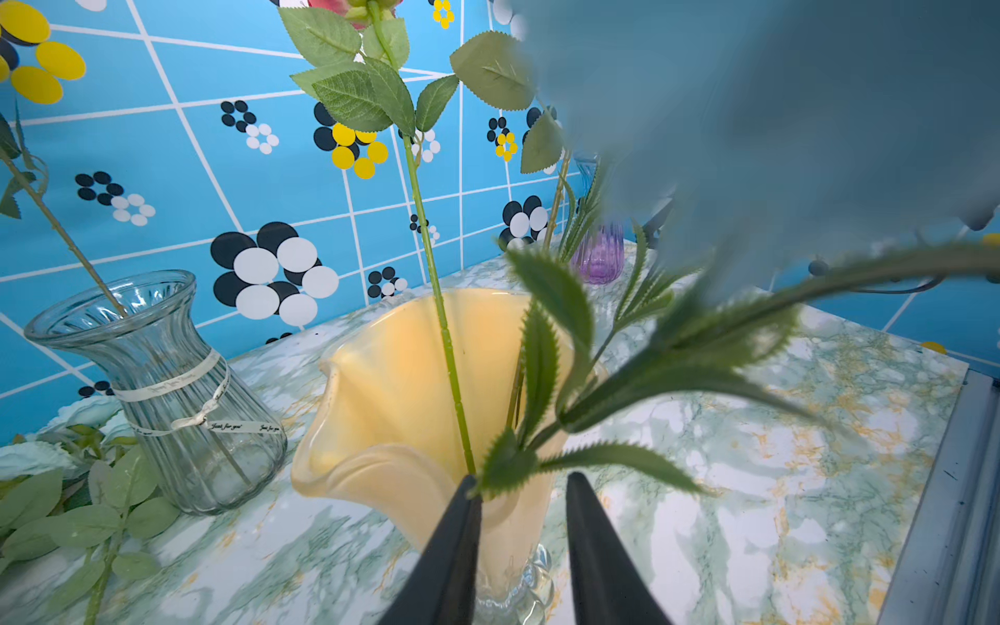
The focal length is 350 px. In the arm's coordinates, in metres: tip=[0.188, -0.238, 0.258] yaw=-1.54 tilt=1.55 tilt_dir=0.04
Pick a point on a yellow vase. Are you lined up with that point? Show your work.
Yellow vase: at (379, 379)
Where the gripper would land if lowered vertically: below the picture
Offset right in the picture ≈ -0.084 m
Offset up in the picture ≈ 0.100 m
Picture right, in the arm's axes = (cos(yaw), sin(yaw)) = (cos(-1.54), sin(-1.54)) = (0.031, -1.000)
Picture up, in the arm's axes = (-sin(yaw), cos(yaw)) = (1.000, 0.031)
Move = offset right × picture right + offset up × picture up = -0.084 × (0.031, -1.000) + 0.100 × (1.000, 0.031) = (0.097, 0.087) m
Goal = tip + move = (0.188, -0.238) + (0.097, 0.087) = (0.285, -0.151) m
Length of the move = √(0.097² + 0.087²) = 0.130 m
Lined up (within 0.02 m)? 0.130 ≥ 0.02, so no
